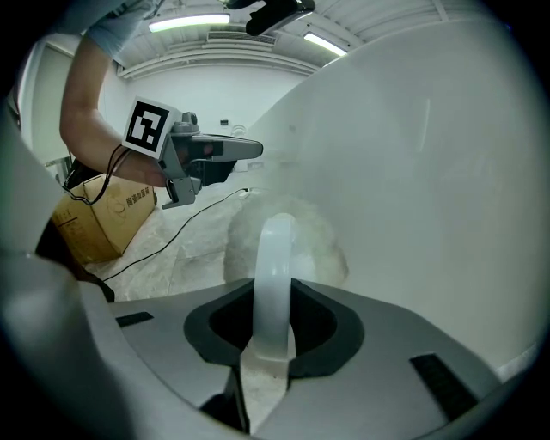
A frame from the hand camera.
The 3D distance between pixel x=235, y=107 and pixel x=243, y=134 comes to 72 cm.
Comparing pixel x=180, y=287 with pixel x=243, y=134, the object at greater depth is pixel x=243, y=134.
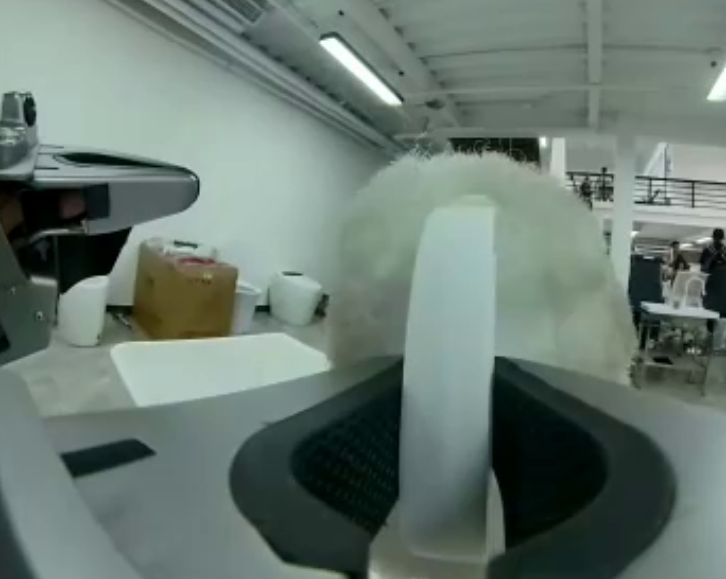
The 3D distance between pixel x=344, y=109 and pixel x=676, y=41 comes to 371 cm.
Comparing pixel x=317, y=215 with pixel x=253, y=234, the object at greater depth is pixel x=317, y=215.
